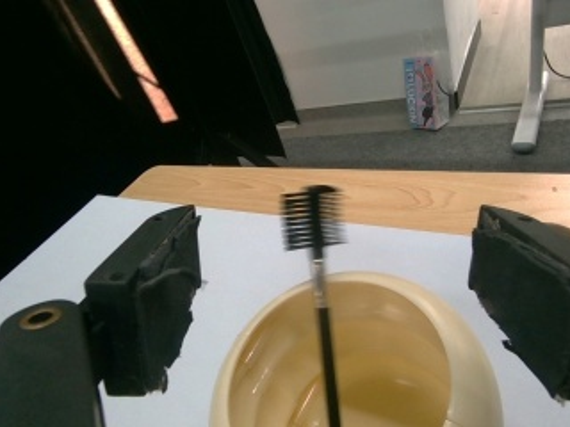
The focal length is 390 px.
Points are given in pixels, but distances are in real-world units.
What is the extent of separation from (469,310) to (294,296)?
0.129 m

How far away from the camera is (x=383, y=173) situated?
1.318 ft

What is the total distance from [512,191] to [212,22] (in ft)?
3.681

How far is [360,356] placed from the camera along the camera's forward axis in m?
0.187

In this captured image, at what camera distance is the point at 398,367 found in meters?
0.182

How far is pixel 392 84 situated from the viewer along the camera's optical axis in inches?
59.74

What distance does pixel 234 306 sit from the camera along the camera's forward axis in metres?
0.308

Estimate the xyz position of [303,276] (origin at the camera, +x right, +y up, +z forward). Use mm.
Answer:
(15, -50, 307)

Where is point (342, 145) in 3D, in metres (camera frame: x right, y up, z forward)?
(0.244, 0.288, 1.618)

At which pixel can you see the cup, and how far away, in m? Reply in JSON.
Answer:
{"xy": [428, 312], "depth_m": 0.140}

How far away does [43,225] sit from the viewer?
1.059m

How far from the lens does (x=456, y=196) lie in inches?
13.37

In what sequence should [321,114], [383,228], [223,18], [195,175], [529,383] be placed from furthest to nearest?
[321,114]
[223,18]
[195,175]
[383,228]
[529,383]

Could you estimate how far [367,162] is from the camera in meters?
1.465

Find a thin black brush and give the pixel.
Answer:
(314, 217)

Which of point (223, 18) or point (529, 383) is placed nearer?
point (529, 383)

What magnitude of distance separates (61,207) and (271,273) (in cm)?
100.3

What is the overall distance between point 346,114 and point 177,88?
723 millimetres

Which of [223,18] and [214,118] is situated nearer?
[223,18]
